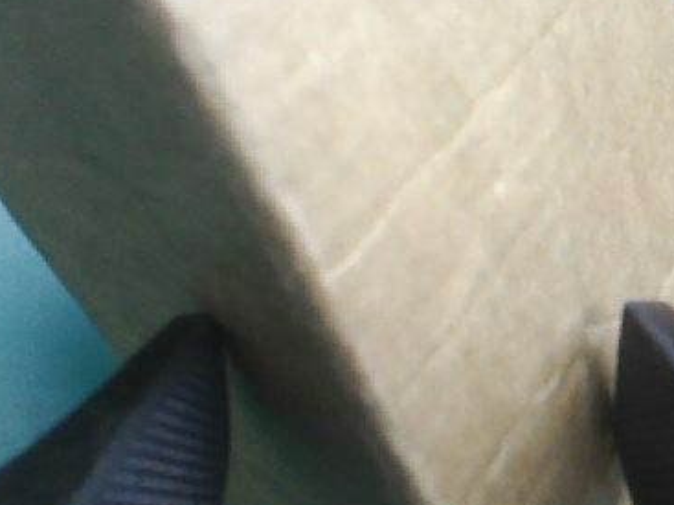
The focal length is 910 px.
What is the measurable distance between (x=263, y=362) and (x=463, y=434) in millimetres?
26

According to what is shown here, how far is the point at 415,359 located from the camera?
0.10 m

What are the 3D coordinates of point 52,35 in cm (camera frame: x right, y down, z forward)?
(-3.1, -2.4, 10.0)

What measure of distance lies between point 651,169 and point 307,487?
0.259 feet

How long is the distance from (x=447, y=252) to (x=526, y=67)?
0.109ft

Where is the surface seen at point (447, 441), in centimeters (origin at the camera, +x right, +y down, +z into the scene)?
(1.3, 2.2, 10.9)

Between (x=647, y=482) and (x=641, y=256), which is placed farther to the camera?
(x=641, y=256)

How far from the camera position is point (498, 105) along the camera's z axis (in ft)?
0.39

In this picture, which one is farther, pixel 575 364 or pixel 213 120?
pixel 575 364

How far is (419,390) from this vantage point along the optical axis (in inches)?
4.14

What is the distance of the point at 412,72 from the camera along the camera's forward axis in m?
0.10

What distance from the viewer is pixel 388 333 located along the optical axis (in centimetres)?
10.1

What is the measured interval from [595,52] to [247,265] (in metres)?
0.07

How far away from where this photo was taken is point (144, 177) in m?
0.11

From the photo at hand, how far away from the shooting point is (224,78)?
0.279ft

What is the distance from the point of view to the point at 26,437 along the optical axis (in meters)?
0.31

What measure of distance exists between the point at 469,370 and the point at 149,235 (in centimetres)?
4.4

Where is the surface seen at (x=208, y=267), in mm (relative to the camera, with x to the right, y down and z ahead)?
(-15, 2, 110)

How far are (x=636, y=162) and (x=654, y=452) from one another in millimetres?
63

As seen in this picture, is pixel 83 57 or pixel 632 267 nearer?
pixel 83 57

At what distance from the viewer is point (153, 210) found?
112mm
